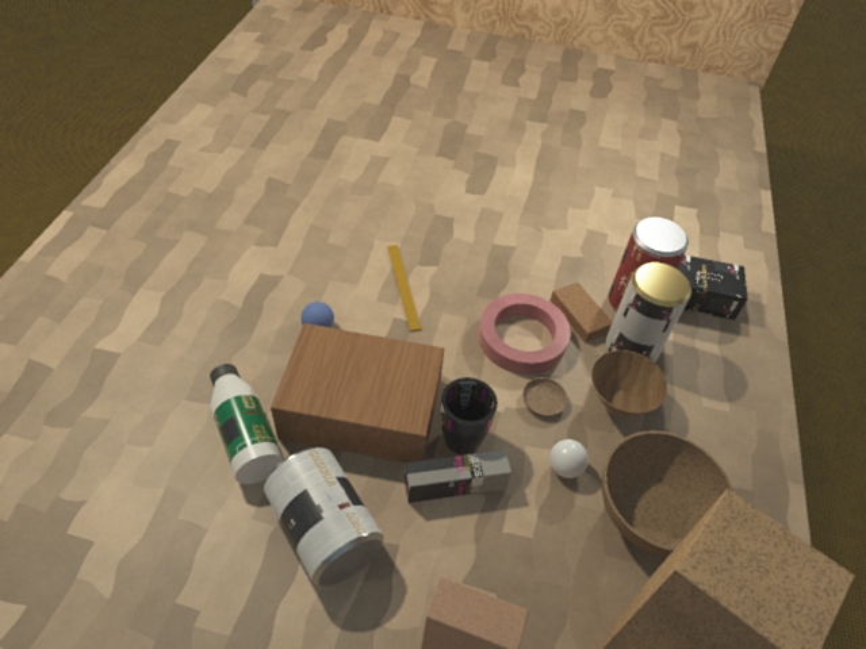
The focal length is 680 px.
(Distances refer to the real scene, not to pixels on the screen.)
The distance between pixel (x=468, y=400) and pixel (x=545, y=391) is 11.2 cm.
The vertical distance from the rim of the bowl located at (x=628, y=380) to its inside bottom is 4.4 cm.
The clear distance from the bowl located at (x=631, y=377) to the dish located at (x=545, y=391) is 3.3 cm.
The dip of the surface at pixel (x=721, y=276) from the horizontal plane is 0°.
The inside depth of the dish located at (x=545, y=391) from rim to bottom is 0.8 cm.
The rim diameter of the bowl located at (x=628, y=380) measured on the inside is 8.3 cm.
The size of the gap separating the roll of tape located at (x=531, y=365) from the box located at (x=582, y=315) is 1.3 cm.
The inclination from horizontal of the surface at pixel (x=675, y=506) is 1°.
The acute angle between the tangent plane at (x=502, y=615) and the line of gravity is 90°.
